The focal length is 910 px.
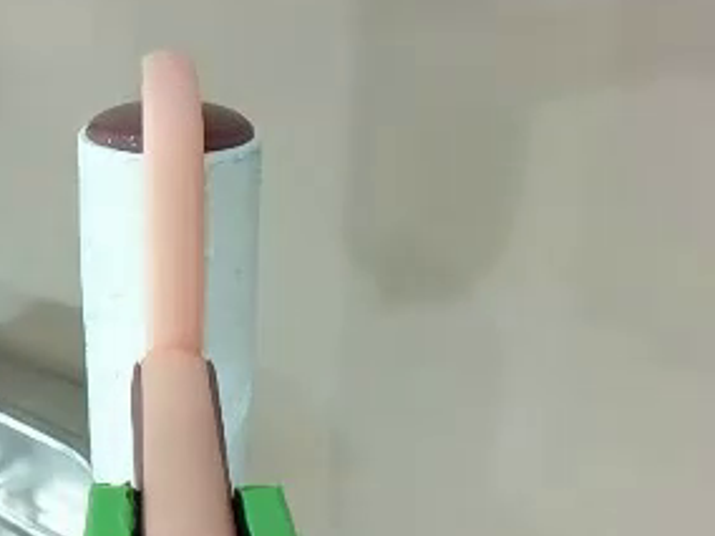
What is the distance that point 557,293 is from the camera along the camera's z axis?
283 millimetres

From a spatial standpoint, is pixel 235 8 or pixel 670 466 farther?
pixel 235 8

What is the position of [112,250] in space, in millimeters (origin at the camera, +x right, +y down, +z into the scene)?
(-53, -4, 192)

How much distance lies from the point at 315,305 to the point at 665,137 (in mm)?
140

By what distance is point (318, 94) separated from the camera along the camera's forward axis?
30.5 cm

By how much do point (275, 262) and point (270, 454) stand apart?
0.08 m

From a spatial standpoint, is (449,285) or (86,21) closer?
(449,285)

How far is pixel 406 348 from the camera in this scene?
0.32m

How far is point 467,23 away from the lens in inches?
10.71

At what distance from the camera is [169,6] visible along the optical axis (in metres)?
0.32

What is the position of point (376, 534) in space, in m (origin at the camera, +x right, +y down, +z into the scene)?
(0.009, 0.103, 0.345)

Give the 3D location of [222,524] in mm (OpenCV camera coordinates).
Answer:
(-19, 38, 130)

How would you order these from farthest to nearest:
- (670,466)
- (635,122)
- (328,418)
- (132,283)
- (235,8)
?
(328,418), (235,8), (670,466), (635,122), (132,283)

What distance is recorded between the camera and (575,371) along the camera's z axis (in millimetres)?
286

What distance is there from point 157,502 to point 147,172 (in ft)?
0.22

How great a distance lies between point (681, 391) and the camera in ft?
0.89

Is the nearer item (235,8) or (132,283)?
(132,283)

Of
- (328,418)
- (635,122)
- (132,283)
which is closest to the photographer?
(132,283)

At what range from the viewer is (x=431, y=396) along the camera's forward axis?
0.32 meters

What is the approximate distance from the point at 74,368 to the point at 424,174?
204 mm

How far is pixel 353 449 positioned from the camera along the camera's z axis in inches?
13.39

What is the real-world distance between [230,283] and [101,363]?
3.6cm

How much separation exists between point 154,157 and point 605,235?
0.15 m
